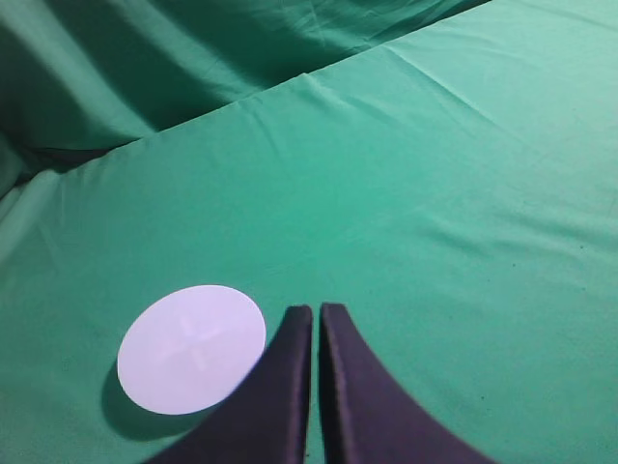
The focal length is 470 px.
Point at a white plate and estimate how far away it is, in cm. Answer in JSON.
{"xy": [191, 349], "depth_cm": 38.2}
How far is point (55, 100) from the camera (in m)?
0.63
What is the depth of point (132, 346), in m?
0.39
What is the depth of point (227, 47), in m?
0.70
